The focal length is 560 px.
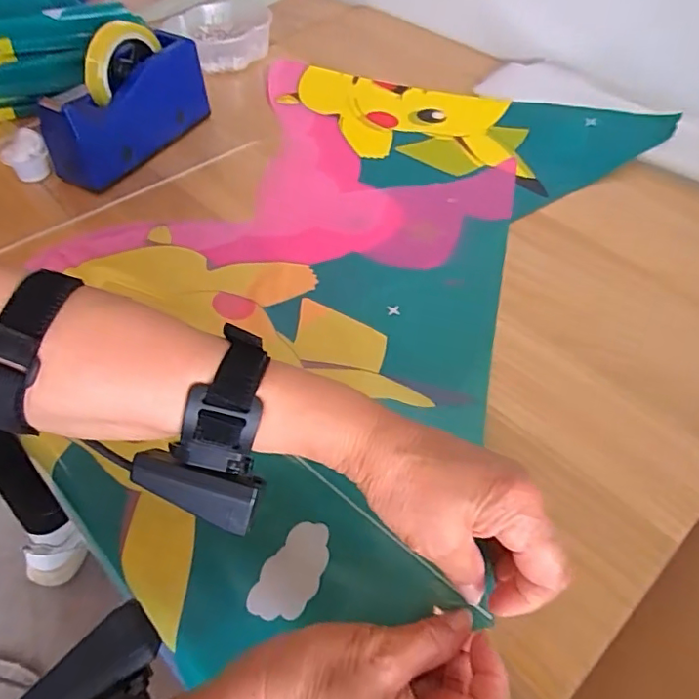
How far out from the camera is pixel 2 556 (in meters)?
0.885

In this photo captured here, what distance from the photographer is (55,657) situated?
0.824 m

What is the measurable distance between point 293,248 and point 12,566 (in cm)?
75.3

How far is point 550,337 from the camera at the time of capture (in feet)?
1.665

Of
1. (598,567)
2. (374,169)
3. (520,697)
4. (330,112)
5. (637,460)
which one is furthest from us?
(330,112)

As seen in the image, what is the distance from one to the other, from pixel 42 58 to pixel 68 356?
673mm

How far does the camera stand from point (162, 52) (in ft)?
2.074

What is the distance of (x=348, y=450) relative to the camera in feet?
0.889

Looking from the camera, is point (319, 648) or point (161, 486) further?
point (161, 486)

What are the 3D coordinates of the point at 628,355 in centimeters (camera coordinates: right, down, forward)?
(23.9, 0.5, 49.7)

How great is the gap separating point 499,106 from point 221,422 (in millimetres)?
633

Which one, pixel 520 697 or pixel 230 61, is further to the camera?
pixel 230 61

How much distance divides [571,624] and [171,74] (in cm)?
66.7

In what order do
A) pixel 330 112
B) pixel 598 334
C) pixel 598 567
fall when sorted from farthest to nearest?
pixel 330 112
pixel 598 334
pixel 598 567

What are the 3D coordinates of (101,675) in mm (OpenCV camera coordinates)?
(-122, 160, 264)

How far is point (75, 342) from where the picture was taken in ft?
0.800

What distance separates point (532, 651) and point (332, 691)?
0.519 feet

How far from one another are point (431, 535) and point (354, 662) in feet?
0.222

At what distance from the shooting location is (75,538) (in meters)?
0.816

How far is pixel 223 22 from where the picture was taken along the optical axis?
2.865 ft

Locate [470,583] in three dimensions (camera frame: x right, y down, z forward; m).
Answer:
(0.062, 0.121, 0.292)

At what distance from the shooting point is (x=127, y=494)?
15.70 inches

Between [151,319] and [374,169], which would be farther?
[374,169]
